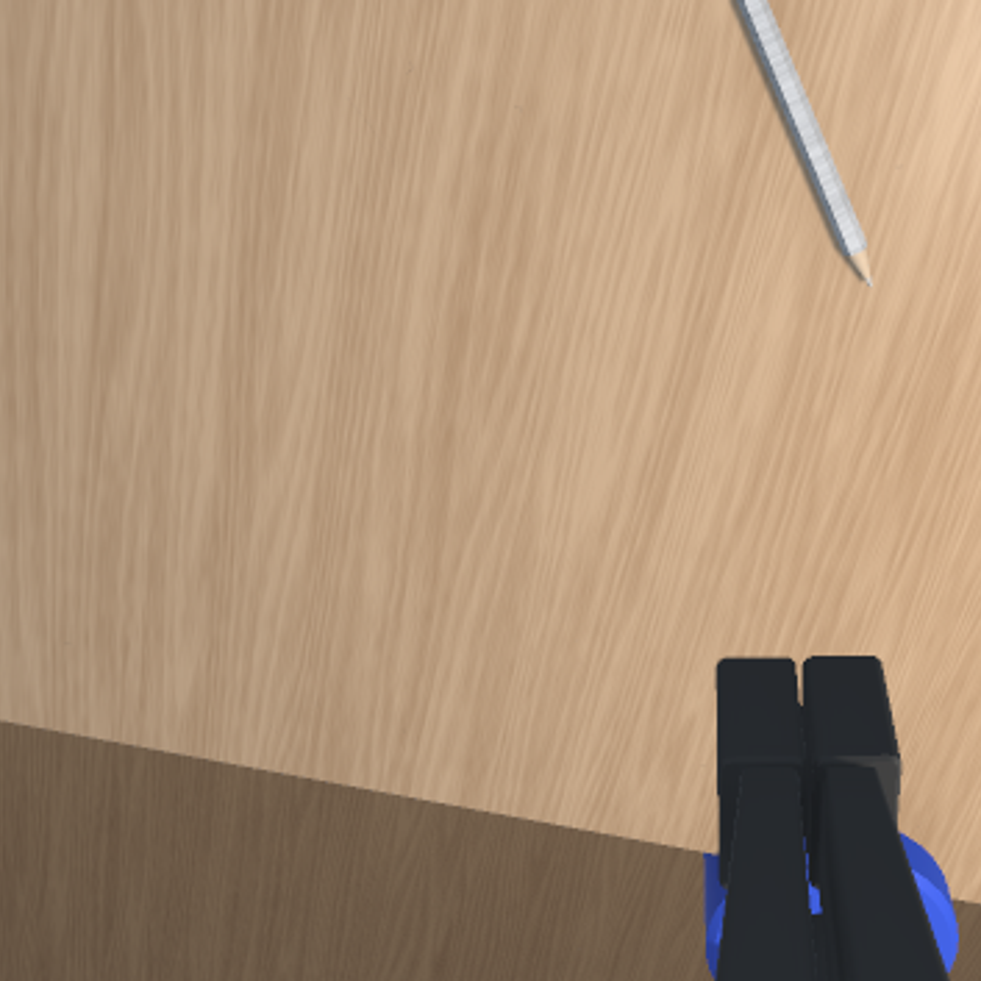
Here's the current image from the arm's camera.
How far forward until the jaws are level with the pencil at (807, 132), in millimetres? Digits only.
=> 228
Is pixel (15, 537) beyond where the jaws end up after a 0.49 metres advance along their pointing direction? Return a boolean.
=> False
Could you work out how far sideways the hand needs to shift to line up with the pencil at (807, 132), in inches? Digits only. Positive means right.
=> 0.6
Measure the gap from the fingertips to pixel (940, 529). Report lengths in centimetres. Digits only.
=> 26.7
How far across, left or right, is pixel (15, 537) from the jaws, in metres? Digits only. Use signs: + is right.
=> -0.224
